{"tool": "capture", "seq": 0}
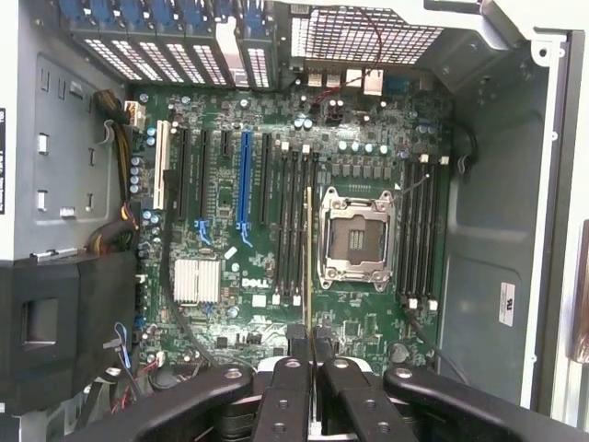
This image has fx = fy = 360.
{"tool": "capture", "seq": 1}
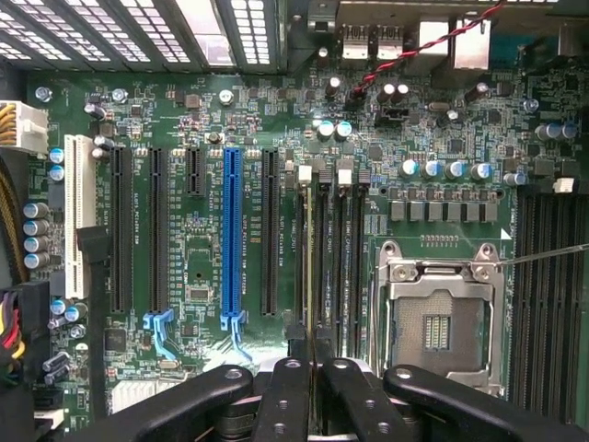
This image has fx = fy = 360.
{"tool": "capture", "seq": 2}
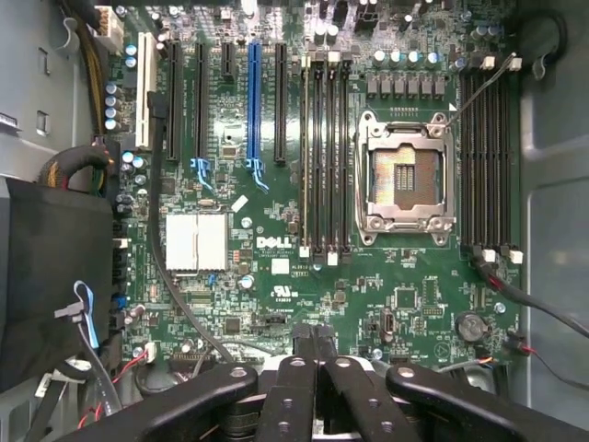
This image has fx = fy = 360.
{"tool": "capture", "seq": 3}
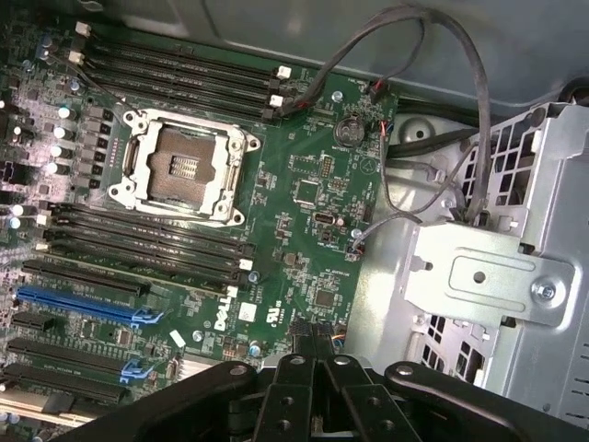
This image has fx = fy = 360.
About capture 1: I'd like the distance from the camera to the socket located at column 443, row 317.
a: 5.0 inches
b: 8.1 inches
b: 8.1 inches
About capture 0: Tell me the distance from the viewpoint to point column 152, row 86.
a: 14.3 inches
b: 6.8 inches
a: 14.3 inches
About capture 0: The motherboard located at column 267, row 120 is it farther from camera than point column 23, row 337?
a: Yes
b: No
a: Yes
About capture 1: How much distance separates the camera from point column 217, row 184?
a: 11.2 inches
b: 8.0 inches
b: 8.0 inches
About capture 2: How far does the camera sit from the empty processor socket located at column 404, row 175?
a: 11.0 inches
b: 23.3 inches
a: 11.0 inches
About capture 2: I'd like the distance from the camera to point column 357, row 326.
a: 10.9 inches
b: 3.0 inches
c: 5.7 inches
a: 10.9 inches
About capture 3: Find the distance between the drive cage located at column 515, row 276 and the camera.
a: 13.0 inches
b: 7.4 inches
b: 7.4 inches
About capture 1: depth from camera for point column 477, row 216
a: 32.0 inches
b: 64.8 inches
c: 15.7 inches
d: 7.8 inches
d: 7.8 inches
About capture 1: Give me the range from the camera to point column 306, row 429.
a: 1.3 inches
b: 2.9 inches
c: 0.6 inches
b: 2.9 inches
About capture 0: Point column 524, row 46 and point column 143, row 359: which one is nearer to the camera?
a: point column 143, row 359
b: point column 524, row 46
b: point column 524, row 46
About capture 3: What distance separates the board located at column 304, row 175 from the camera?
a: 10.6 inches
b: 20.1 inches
a: 10.6 inches
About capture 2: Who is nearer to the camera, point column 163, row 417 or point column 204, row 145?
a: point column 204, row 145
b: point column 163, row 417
b: point column 163, row 417
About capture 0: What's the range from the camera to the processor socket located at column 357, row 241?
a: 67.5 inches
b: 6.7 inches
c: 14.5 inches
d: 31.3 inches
c: 14.5 inches
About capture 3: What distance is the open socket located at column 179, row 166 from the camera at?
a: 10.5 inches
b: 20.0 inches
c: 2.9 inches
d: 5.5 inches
a: 10.5 inches
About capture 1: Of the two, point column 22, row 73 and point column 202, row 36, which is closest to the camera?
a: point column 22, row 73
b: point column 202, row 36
b: point column 202, row 36
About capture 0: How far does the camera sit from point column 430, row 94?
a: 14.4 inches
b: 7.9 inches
a: 14.4 inches
